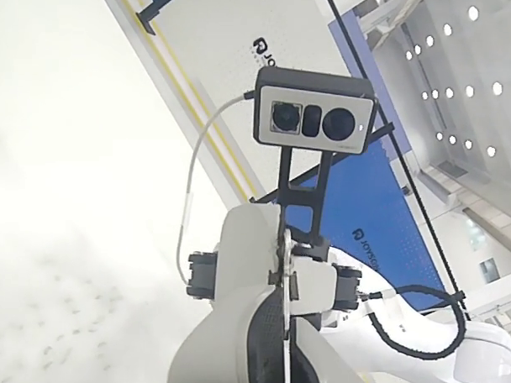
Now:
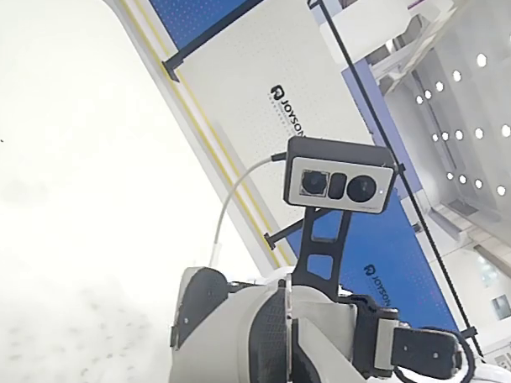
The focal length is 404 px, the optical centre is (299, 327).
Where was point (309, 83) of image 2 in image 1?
[293, 35]
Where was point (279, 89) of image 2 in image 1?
[262, 42]
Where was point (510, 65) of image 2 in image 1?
[502, 19]
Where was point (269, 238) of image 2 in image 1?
[254, 201]
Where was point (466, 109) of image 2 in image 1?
[457, 65]
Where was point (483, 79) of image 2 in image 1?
[475, 33]
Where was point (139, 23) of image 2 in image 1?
out of view
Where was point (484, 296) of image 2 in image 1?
[472, 260]
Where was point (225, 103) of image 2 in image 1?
[205, 58]
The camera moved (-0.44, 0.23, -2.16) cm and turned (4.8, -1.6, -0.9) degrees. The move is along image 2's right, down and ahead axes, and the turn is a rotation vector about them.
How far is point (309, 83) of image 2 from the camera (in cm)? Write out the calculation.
In image 1: (293, 35)
Lens distortion: too large to triangulate
Depth by eye ≈ 251.5 cm
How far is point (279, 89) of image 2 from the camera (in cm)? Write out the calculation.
In image 1: (262, 42)
Lens distortion: too large to triangulate
Depth by eye ≈ 254.3 cm
